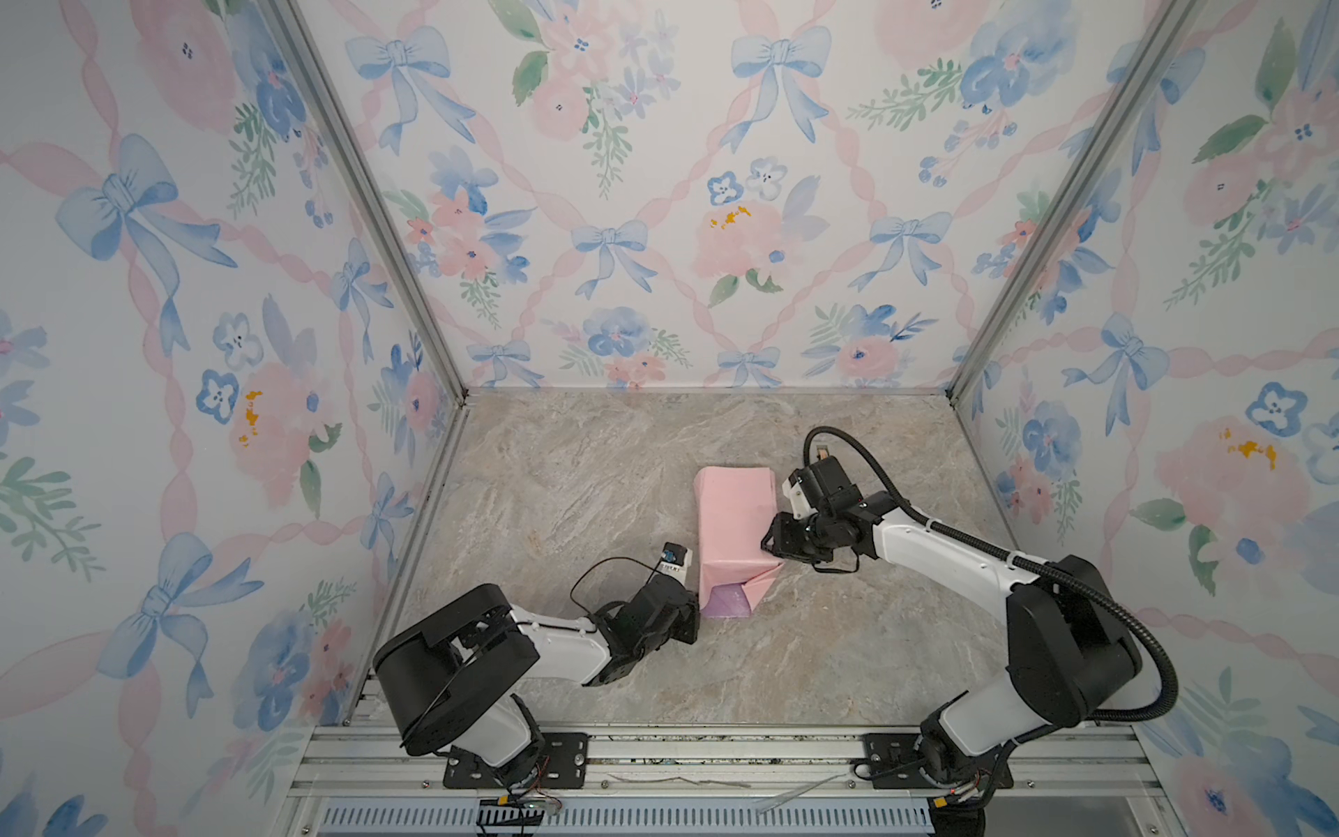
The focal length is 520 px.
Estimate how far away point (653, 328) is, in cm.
116.1
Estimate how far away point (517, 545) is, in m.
0.984
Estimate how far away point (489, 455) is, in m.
1.128
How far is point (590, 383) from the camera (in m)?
1.265
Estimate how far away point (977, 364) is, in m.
1.212
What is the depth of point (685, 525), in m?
1.015
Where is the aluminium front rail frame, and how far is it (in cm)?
(314, 764), 76.8 cm
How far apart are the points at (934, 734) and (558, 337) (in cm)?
99.0
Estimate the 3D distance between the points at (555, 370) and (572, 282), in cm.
24.5
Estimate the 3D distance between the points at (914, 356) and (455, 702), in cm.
116.1
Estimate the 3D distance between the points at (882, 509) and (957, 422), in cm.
75.2
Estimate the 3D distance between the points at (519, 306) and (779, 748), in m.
0.951
